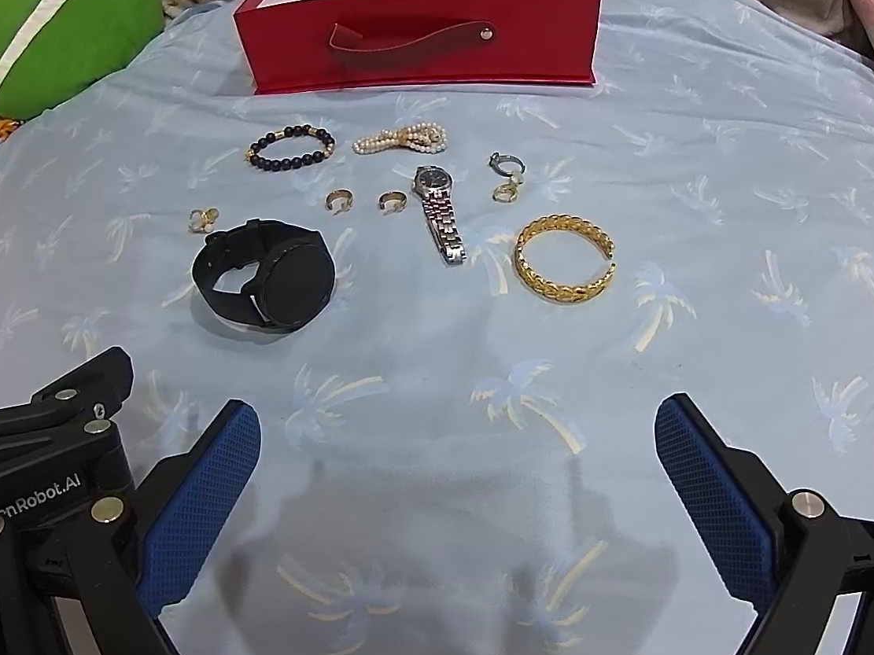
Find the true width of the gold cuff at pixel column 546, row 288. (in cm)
Looks like 5.8 cm.
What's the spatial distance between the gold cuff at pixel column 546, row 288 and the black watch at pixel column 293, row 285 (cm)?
The distance is about 12.8 cm.
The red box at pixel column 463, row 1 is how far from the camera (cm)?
I'd estimate 35.6 cm.
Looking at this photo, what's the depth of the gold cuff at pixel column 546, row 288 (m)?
0.251 m.
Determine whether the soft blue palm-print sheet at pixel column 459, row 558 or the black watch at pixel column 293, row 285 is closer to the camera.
Closer: the soft blue palm-print sheet
